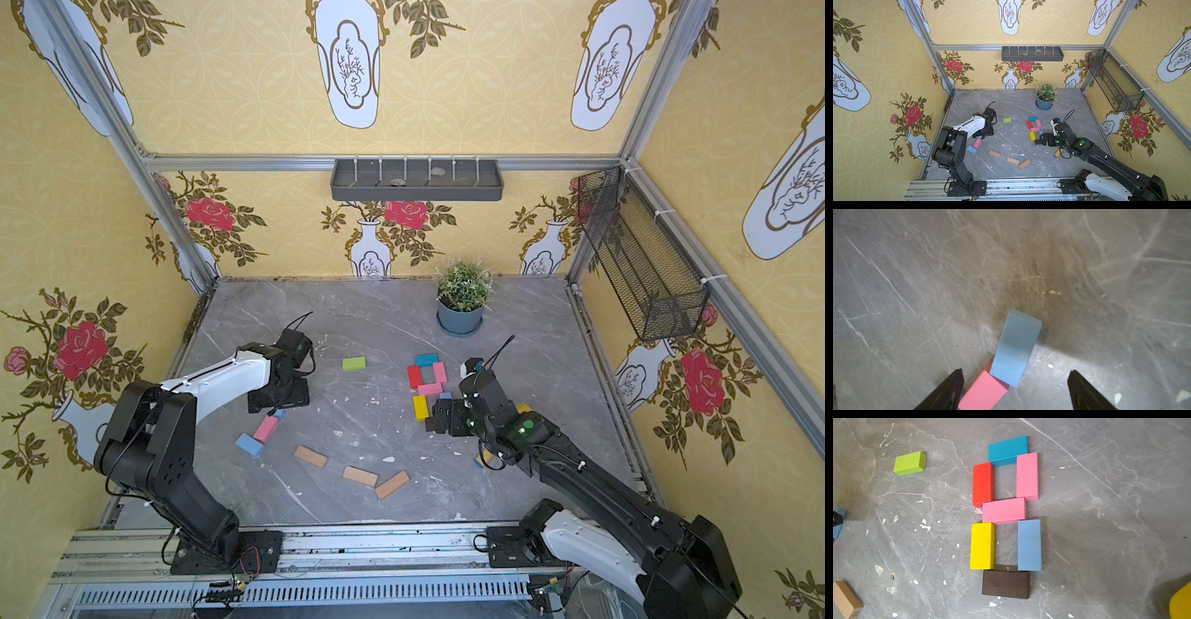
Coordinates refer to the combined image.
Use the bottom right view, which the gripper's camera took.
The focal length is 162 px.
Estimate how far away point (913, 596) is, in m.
0.25
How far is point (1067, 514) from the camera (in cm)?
20.8
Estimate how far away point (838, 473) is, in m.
0.38
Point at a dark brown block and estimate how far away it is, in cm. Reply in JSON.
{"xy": [1006, 584], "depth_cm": 20.0}
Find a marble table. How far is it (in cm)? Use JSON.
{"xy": [1110, 493], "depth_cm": 19.8}
